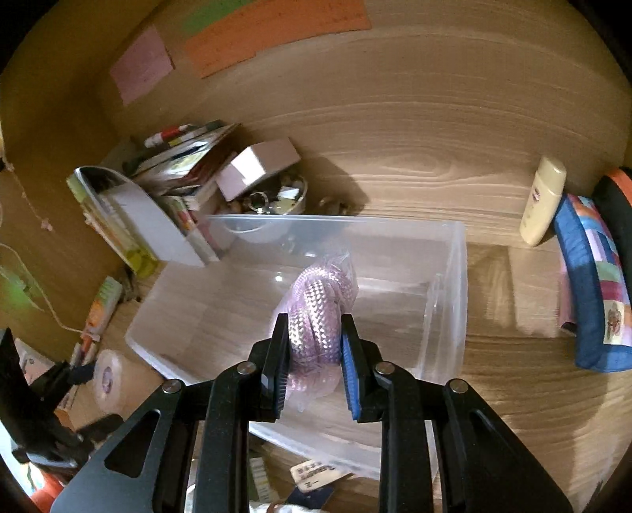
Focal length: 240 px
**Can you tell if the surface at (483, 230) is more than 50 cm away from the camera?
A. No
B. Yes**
A. No

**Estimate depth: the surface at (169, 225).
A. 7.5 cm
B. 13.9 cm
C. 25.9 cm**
C. 25.9 cm

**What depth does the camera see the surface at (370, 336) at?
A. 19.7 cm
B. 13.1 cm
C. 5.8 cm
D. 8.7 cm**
A. 19.7 cm

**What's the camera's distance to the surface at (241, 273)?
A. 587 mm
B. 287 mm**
B. 287 mm

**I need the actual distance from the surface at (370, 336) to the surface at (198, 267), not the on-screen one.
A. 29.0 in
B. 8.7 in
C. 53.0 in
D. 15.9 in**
B. 8.7 in

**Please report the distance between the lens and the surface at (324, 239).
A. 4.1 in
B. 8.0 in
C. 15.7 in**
B. 8.0 in

